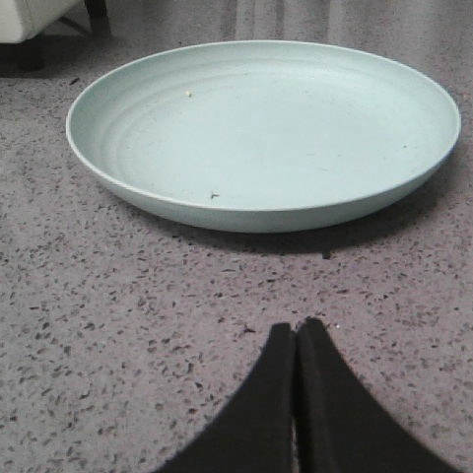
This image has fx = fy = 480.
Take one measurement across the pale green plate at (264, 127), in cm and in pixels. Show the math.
Real span ≈ 18.1 cm
Edges: (66, 136), (459, 136)
Span in the image = 459 − 66 = 393 px
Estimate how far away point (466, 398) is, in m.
0.153
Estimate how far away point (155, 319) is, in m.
0.175
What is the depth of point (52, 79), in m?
0.344
